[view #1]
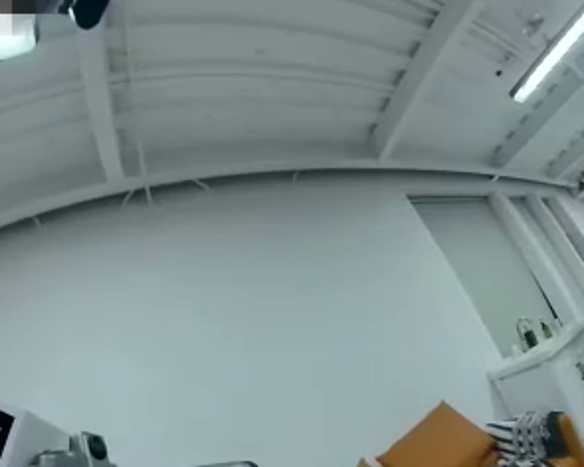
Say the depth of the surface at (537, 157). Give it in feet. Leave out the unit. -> 12.6
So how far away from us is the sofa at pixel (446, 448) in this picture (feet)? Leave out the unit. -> 3.5
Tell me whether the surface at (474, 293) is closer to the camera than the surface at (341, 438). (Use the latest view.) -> No.
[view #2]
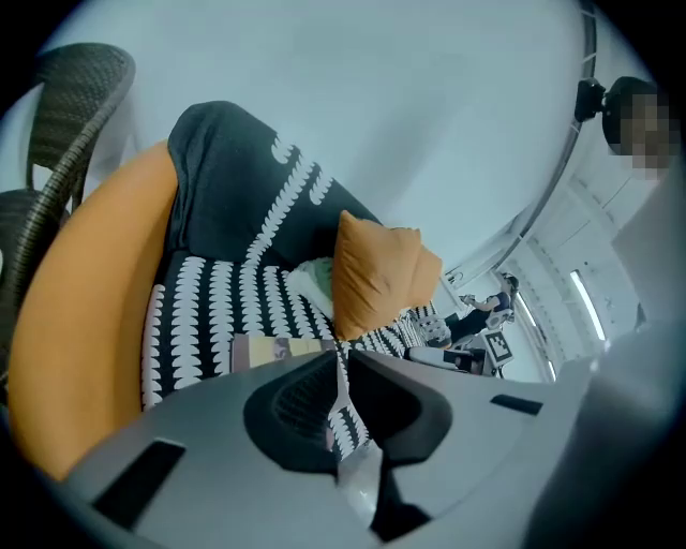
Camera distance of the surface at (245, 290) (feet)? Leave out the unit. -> 1.2
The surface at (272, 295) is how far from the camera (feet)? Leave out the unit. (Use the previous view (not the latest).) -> 5.8
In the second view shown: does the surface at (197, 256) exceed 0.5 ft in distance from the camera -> Yes.
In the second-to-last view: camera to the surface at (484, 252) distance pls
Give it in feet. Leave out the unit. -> 9.6
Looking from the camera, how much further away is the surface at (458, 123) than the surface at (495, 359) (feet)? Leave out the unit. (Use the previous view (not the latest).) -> 3.7
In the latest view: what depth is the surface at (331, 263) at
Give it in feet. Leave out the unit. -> 1.8
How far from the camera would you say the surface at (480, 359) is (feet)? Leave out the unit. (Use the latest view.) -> 0.7
